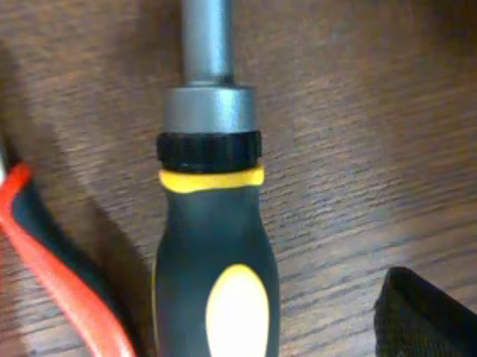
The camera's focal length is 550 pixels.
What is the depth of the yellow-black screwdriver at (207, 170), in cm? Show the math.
Actual size ≈ 2.3 cm
Endpoints: (161, 170), (263, 170)
Size in the image = 263 - 161 = 102 px
Distance = focal length × actual size / size in the image = 550 × 2.3 / 102 = 12.4 cm
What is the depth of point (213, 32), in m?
0.125
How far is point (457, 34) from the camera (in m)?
0.141
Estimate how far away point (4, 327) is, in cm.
14.9
